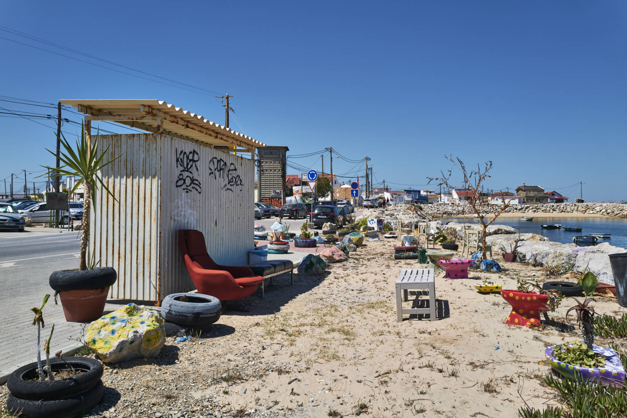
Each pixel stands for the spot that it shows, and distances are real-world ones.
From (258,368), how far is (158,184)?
131 inches

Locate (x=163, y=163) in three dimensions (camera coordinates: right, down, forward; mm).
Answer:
(-2322, -707, 6246)

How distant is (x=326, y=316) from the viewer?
6.56 meters

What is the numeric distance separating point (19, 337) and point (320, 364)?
3637 mm

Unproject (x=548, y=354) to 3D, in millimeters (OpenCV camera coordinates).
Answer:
(2353, 1455, 4043)

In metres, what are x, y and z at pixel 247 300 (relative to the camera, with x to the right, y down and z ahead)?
(-1.21, 1.67, 7.37)

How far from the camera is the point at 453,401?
3.59 m

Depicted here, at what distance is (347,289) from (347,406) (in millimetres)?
5151

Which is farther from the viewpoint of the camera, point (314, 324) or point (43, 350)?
point (314, 324)

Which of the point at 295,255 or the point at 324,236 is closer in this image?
the point at 295,255

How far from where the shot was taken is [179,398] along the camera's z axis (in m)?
3.61

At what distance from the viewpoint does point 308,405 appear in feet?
11.8

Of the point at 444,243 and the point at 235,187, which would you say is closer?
the point at 235,187

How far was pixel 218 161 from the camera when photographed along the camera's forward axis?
7.96 m

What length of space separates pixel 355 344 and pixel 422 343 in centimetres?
84

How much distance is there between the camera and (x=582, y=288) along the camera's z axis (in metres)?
7.21

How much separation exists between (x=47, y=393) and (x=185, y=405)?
1.06m

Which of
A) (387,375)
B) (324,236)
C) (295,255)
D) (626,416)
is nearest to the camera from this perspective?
(626,416)

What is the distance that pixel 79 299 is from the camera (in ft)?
16.9

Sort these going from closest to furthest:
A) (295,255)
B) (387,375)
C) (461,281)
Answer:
(387,375), (461,281), (295,255)

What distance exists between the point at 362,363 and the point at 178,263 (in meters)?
3.64

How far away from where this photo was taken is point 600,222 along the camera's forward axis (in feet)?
207

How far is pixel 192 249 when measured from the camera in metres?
6.70
